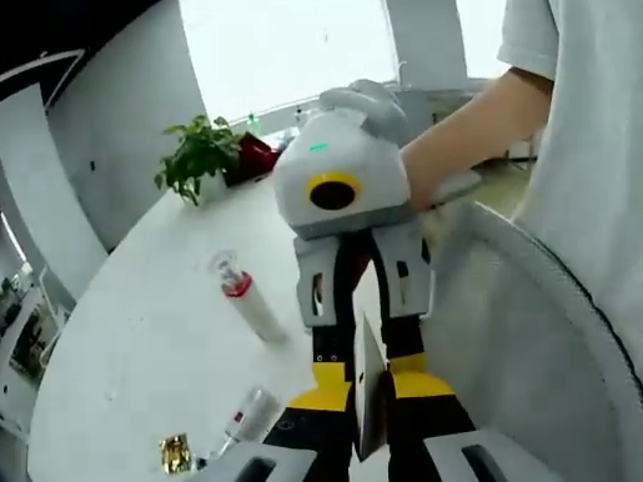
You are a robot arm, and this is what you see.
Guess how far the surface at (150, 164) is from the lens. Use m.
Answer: 2.367 m
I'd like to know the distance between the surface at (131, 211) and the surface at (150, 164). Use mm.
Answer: 731 mm
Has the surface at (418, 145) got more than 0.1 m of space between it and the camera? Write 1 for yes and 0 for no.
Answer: 1
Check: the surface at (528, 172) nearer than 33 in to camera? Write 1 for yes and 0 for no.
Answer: 0
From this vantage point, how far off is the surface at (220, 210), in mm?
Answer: 908 mm
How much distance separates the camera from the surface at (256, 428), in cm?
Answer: 28.3 cm
